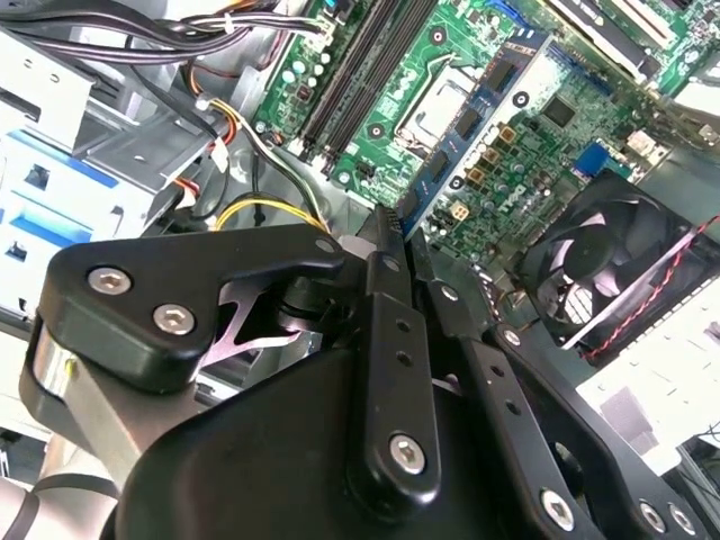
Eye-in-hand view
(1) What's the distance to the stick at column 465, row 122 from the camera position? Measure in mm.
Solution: 159
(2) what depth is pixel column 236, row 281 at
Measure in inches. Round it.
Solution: 4
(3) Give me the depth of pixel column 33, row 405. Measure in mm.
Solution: 84
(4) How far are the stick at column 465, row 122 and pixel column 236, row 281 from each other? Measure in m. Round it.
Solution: 0.11
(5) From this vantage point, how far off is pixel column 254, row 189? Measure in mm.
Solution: 359
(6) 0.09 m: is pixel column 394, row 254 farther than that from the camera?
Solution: Yes
